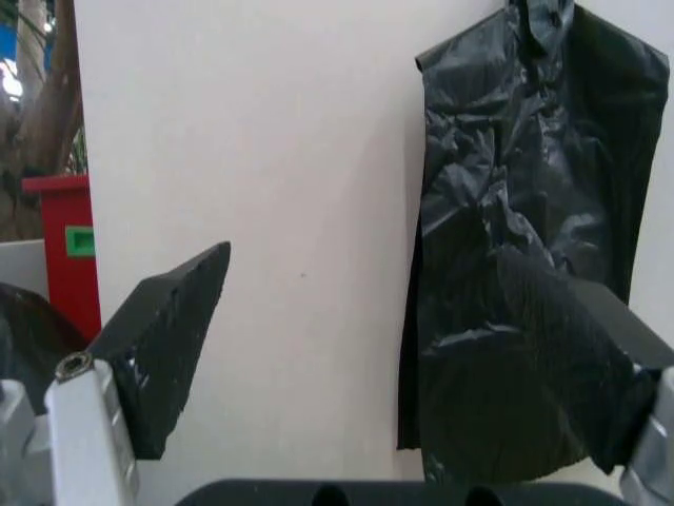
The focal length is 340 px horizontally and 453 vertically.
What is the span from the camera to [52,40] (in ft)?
2.31

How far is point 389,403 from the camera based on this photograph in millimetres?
509

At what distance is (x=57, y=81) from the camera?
2.339 feet

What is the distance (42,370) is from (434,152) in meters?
0.49

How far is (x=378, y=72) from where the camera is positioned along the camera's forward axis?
0.45 m

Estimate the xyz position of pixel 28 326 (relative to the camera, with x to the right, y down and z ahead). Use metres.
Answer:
(-0.386, 0.066, 0.424)

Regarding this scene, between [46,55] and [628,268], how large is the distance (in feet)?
3.60

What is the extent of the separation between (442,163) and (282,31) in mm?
238

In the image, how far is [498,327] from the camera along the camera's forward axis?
0.41 meters

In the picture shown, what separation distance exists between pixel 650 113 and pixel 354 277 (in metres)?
0.40

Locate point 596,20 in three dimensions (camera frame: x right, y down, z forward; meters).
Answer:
(0.314, -0.212, 0.405)

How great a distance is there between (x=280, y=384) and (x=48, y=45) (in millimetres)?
741

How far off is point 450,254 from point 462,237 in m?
0.02

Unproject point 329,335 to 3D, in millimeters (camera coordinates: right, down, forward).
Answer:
(-9, 85, 490)

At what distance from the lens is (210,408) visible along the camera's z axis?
0.49 meters

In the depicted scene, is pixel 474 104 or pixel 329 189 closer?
pixel 474 104

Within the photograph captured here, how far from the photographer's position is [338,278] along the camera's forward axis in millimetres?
479

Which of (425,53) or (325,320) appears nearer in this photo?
(425,53)

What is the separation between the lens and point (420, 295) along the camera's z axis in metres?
0.41

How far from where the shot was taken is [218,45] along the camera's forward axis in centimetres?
43.0
